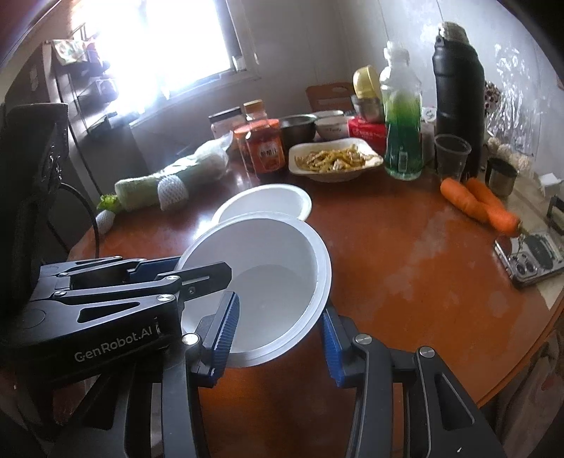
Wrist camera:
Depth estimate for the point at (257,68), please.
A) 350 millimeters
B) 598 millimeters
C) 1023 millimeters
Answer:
C
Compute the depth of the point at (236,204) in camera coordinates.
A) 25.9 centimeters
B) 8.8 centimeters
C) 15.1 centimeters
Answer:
A
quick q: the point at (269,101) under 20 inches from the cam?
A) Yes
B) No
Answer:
B
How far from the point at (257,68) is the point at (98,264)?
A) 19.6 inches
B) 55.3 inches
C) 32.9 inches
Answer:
B
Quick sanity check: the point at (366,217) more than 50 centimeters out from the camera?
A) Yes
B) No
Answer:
B
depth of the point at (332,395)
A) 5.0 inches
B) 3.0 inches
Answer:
A
